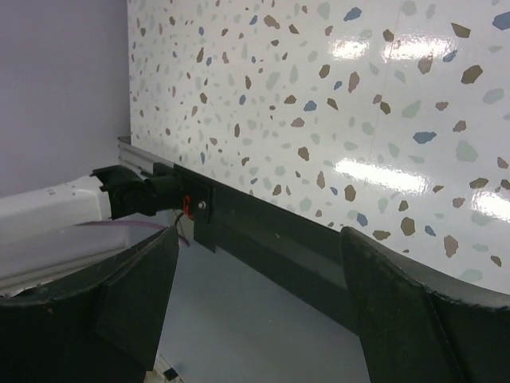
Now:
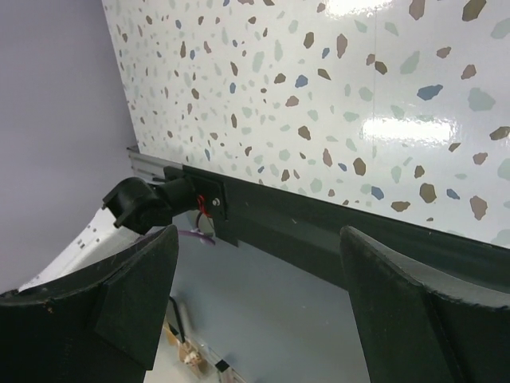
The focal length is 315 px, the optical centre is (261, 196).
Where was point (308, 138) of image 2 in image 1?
[306, 159]
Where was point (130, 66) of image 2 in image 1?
[141, 59]
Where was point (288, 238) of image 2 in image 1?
[268, 251]
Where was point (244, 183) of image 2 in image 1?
[234, 191]
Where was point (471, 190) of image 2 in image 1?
[446, 229]
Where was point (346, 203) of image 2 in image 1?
[331, 225]
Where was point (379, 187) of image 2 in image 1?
[365, 215]
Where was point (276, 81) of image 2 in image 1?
[286, 102]
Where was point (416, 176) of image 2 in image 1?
[400, 210]
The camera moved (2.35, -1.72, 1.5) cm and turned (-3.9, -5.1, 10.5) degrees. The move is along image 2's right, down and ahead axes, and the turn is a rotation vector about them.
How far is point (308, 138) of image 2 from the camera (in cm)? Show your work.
Same point in image 1: (306, 159)
Lens distortion: small
Corrected for the turn = (306, 159) rotated by (3.9, 5.1, -10.5) degrees = (326, 126)
Parallax in x = 326 - 308 = 18 px
Pixels from centre = 326 - 261 = 65 px
Depth = (focal length · move right - pixels from centre · move ahead) / parallax = (315 · 2.35 - 65 · 1.5) / 18 = (740.25 - 97.5) / 18 = 642.75 / 18 = 35.7 cm
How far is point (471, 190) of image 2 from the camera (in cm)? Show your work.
Same point in image 1: (446, 229)
Lens distortion: small
Corrected for the turn = (446, 229) rotated by (3.9, 5.1, -10.5) degrees = (487, 170)
Parallax in y = 170 - 190 = -20 px
Pixels from centre = 170 - 196 = -26 px
Depth = (focal length · move down - pixels from centre · move ahead) / parallax = (315 · (-1.72) - (-26) · 1.5) / (-20) = (-541.8 - (-39)) / (-20) = -502.8 / (-20) = 25.1 cm
